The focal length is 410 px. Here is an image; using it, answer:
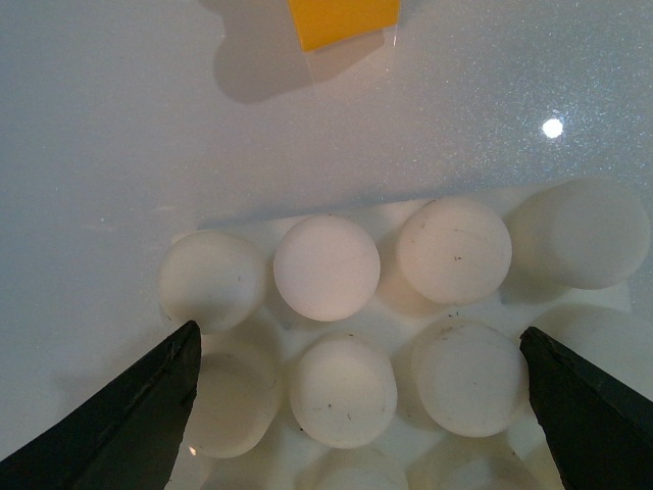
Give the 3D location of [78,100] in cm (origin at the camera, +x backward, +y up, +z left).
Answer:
(-13.9, 5.2, 8.6)

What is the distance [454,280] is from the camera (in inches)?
3.78

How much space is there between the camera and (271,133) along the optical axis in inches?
5.20

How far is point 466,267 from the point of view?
3.78 inches

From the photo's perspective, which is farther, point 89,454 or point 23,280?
point 23,280

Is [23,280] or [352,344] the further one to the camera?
[23,280]

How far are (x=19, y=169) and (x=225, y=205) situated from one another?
7.7 centimetres

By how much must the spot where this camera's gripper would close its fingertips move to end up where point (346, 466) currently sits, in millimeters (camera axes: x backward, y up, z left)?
(-4, -33, 3)

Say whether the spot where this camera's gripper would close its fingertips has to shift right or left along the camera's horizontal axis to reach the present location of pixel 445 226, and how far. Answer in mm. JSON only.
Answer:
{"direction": "right", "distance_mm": 21}

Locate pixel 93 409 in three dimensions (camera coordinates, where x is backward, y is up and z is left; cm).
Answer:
(-6.9, -2.8, 4.0)

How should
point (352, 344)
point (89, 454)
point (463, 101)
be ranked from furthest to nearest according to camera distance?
point (463, 101) → point (352, 344) → point (89, 454)

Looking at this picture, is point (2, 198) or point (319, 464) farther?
point (2, 198)

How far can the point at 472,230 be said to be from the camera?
97 millimetres

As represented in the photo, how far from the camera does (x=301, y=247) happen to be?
9.8cm

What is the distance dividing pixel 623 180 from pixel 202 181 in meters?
0.130

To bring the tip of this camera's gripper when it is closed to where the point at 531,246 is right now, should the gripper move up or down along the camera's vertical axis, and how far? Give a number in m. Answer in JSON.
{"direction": "up", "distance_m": 0.023}

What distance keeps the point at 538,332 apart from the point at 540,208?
1.24 inches

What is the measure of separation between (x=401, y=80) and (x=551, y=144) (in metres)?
0.051

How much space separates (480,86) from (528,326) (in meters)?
0.076

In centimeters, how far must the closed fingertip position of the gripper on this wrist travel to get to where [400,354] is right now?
1.8

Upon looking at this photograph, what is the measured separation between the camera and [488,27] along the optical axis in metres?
0.128

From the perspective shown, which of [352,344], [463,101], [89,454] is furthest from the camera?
[463,101]

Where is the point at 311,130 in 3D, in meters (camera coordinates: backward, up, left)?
(-0.131, 0.039, 0.005)

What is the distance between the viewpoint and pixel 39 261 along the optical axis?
0.461ft

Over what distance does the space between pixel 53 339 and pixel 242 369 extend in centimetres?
8.3

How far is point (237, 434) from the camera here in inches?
3.88

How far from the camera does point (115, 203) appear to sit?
0.450 ft
